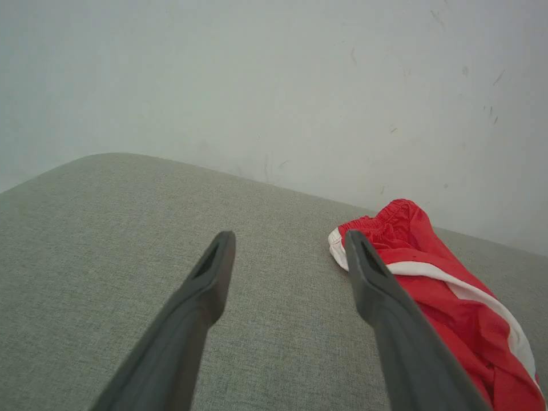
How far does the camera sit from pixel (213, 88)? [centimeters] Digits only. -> 56.3
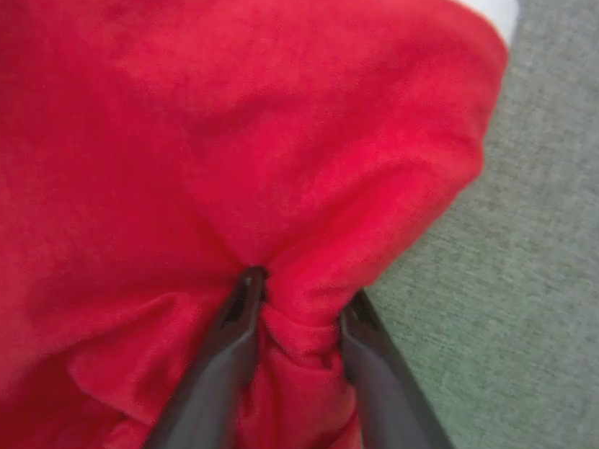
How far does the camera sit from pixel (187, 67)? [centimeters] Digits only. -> 8.8
